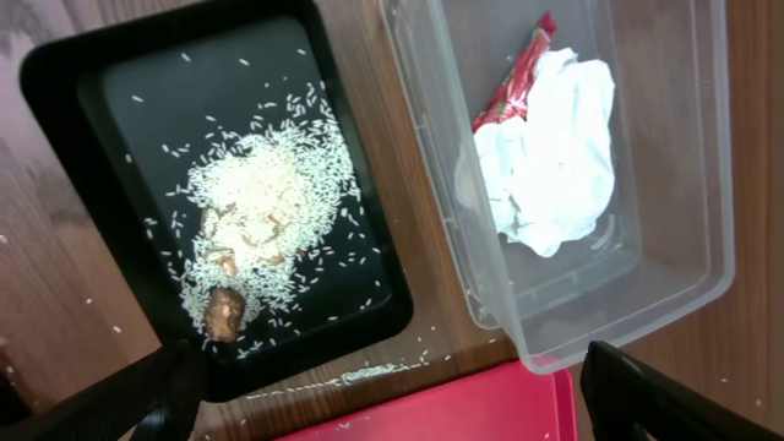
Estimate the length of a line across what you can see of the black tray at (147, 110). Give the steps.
True size ≈ 19.1 cm
Opposite edges: (101, 234), (361, 149)
Size in the image = √((361 − 101)² + (234 − 149)²) = 274 px
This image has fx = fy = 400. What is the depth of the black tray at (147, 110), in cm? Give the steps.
Distance = focal length × true size / size in the image = 400 × 19.1 / 274 = 27.9 cm
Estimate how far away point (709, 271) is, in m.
0.31
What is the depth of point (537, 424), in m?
0.43
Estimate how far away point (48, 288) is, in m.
0.30
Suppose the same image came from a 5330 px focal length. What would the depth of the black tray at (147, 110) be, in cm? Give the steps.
Distance = focal length × true size / size in the image = 5330 × 19.1 / 274 = 371.5 cm
